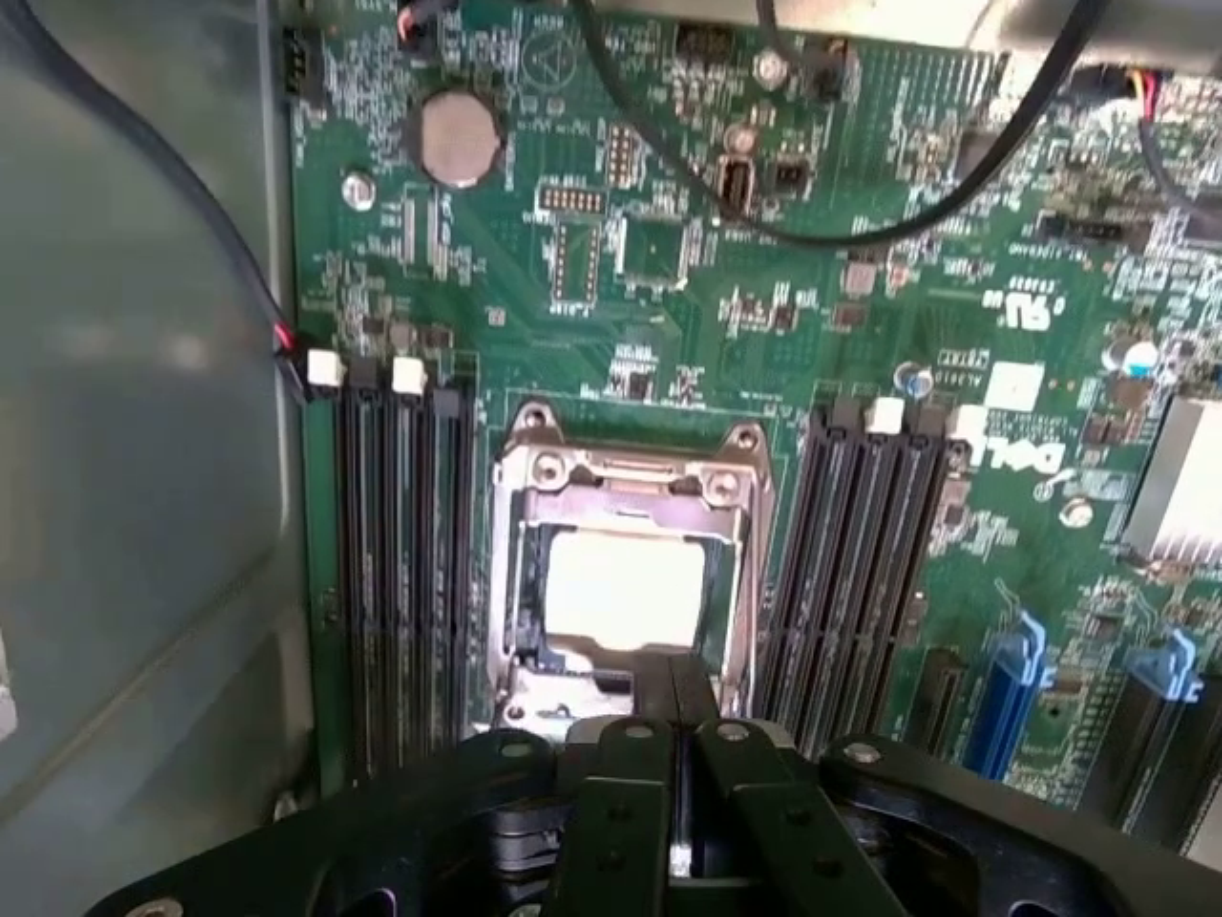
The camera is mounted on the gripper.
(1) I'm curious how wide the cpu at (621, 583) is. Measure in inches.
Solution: 1.7 inches.
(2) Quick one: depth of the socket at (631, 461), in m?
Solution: 0.199 metres.
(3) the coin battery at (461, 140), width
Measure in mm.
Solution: 20 millimetres.
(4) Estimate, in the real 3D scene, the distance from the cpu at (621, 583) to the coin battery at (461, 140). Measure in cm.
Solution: 12.0 centimetres.
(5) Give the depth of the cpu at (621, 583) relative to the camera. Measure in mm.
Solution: 208 millimetres.
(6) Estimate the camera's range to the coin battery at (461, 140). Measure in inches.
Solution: 6.9 inches.
